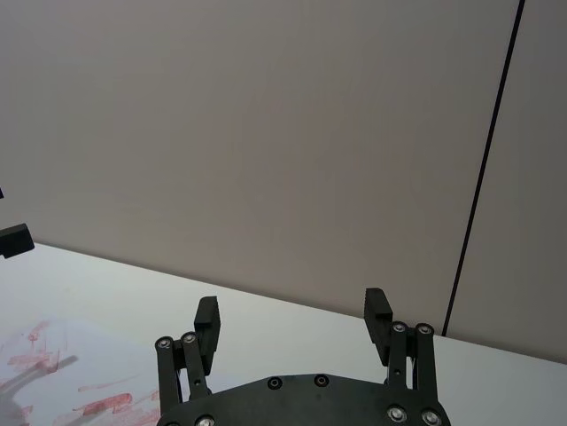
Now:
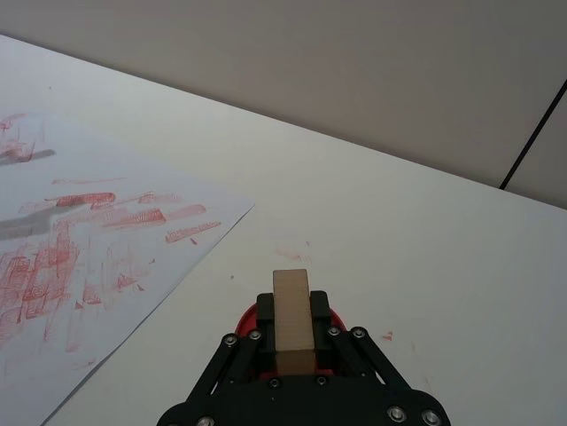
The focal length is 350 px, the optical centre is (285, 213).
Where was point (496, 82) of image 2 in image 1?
[417, 259]
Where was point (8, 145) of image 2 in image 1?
[37, 356]
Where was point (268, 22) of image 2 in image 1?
[244, 226]
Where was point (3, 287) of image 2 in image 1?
out of view
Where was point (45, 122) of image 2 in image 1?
[67, 327]
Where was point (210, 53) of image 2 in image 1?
[199, 248]
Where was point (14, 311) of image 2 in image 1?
out of view
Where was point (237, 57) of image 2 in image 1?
[221, 250]
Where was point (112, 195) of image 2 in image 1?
[129, 396]
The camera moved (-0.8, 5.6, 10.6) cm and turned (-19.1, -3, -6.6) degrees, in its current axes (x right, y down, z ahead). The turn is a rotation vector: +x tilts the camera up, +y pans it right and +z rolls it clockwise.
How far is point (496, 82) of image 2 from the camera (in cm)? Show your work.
Match in image 1: (417, 259)
Lens distortion: small
Without the rotation = (417, 259) rotated by (19.1, 3, 6.6) degrees = (440, 158)
Parallax in y = 158 − 82 = 76 px
Pixels from centre = 158 − 213 = -55 px
Depth = (focal length × move down − pixels from centre × move ahead) / parallax = (350 × 5.6 − (-55) × 10.6) / 76 = (1960 − (-583)) / 76 = 2543 / 76 = 33.5 cm
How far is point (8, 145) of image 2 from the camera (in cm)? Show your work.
Match in image 1: (37, 356)
Lens distortion: small
Without the rotation = (37, 356) rotated by (19.1, 3, 6.6) degrees = (70, 205)
Parallax in x = 70 − 8 = 62 px
Pixels from centre = 70 − 285 = -215 px
Depth = (focal length × move right − pixels from centre × move ahead) / parallax = (350 × (-0.8) − (-215) × 10.6) / 62 = (-280 − (-2279)) / 62 = 1999 / 62 = 32.2 cm
